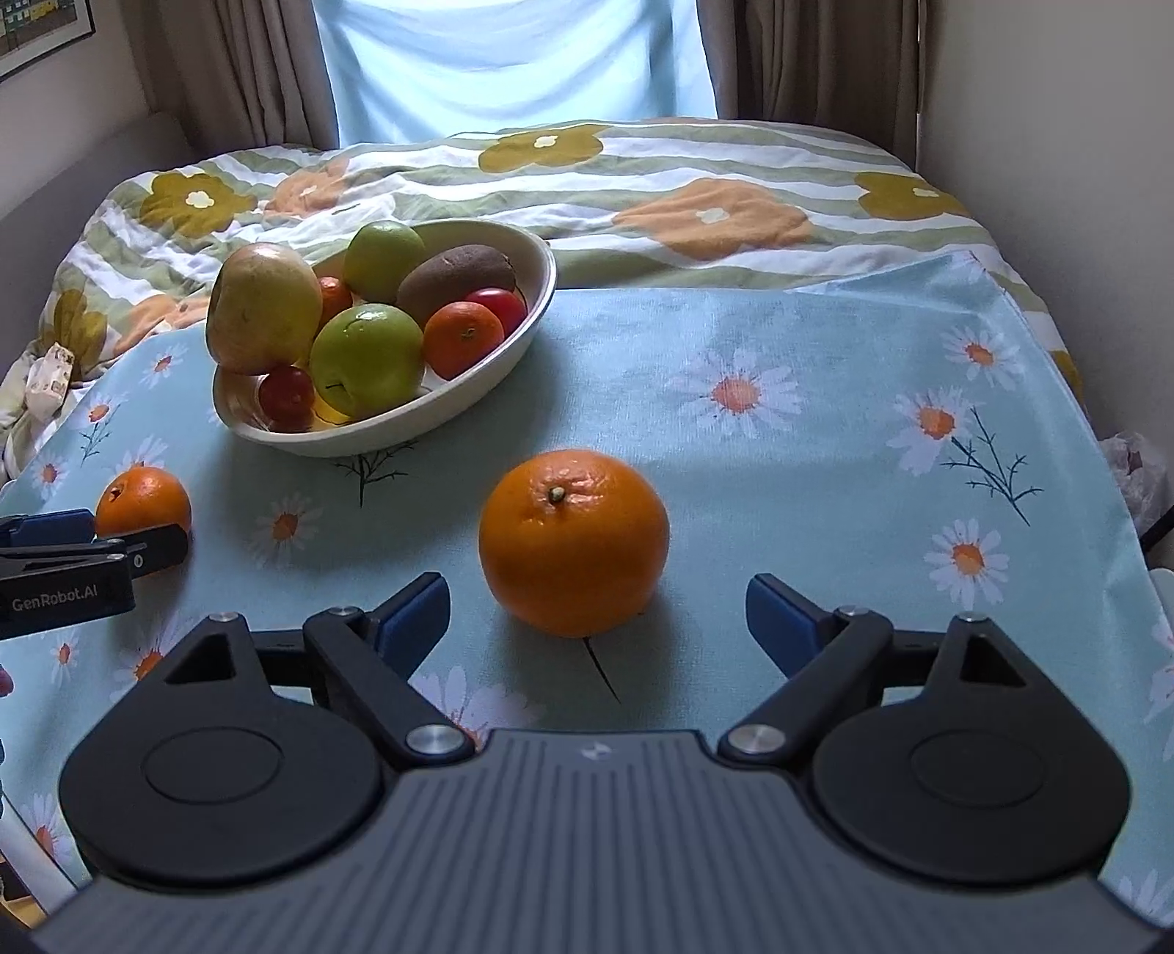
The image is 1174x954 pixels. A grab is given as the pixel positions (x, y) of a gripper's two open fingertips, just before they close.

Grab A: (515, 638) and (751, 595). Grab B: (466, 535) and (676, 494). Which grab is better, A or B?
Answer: B

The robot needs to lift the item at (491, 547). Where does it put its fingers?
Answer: [[456, 583], [697, 523]]

